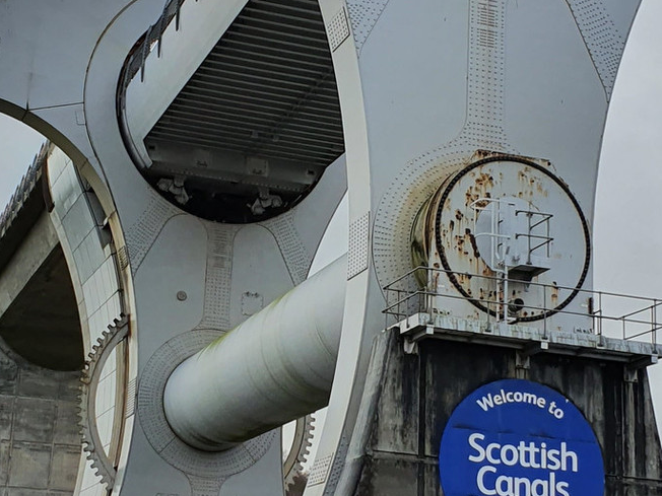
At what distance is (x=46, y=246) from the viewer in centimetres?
3656

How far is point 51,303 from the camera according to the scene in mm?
40984

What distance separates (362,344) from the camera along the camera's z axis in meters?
16.1

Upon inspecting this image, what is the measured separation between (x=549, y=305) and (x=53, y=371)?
29.8 meters

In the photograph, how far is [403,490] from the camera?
591 inches

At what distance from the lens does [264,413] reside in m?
22.8

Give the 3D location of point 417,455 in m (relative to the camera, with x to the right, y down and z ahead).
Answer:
(0.97, 2.32, 15.15)

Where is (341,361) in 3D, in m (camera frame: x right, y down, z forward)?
(0.13, 1.38, 16.51)

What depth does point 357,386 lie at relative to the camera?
52.2ft

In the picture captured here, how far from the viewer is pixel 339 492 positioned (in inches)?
590

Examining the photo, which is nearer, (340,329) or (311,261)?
(340,329)

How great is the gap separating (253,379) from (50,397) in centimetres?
2214

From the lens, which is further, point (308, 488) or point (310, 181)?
point (310, 181)

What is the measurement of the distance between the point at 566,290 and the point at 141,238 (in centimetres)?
1322

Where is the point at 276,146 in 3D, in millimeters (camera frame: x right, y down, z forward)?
(-1110, -2071, 27750)

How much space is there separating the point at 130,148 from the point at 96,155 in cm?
72

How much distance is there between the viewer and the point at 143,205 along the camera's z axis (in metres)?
28.0

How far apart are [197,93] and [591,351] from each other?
11593 millimetres

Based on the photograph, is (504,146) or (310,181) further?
(310,181)

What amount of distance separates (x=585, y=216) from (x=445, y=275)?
2.24 metres

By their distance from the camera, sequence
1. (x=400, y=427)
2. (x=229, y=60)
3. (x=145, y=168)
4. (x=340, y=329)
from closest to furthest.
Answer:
1. (x=400, y=427)
2. (x=340, y=329)
3. (x=229, y=60)
4. (x=145, y=168)

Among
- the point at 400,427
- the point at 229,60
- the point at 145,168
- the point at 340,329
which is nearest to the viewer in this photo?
the point at 400,427

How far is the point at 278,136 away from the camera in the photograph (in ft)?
89.4
